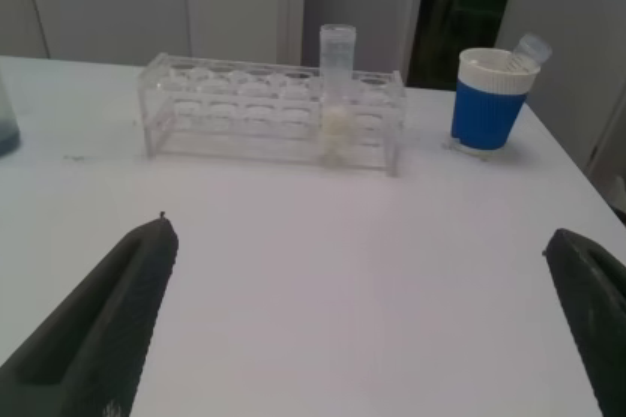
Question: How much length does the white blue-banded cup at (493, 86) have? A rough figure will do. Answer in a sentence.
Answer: It's about 0.11 metres long.

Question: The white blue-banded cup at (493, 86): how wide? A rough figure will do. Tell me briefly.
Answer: About 0.06 metres, judging by the image.

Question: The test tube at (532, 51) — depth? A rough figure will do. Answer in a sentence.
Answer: I'd estimate 0.46 metres.

